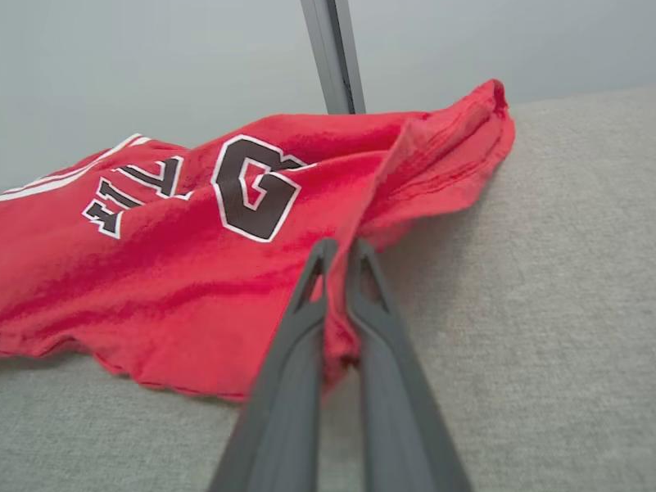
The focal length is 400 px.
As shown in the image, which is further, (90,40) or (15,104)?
(15,104)

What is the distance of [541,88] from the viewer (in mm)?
571

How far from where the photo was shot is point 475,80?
57.9cm

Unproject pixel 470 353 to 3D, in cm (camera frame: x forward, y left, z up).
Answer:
(15.9, -5.7, -4.3)

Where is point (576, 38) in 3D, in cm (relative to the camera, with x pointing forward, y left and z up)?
(52.1, -34.3, 28.7)

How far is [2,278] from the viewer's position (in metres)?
0.206

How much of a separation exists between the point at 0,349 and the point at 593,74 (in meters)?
0.712

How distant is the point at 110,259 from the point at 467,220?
0.190 meters

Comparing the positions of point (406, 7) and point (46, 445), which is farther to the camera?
point (406, 7)

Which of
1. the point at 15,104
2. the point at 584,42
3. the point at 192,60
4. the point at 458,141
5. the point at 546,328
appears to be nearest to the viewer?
the point at 546,328

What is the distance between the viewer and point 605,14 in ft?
1.628

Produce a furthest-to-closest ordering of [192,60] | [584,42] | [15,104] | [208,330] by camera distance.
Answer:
1. [15,104]
2. [192,60]
3. [584,42]
4. [208,330]

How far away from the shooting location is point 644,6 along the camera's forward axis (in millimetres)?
482

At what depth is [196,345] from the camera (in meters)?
0.182

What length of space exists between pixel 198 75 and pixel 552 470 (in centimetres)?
68.0

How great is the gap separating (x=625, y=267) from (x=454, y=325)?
0.083 m

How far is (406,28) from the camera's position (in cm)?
54.9

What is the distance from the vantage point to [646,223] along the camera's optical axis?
0.617 ft

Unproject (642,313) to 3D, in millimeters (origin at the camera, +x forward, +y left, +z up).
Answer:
(154, -126, -27)

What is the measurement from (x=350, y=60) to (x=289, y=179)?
43.9 centimetres

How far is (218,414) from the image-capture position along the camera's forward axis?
6.50 inches

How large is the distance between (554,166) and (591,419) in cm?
16.2

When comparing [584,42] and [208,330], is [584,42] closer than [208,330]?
No
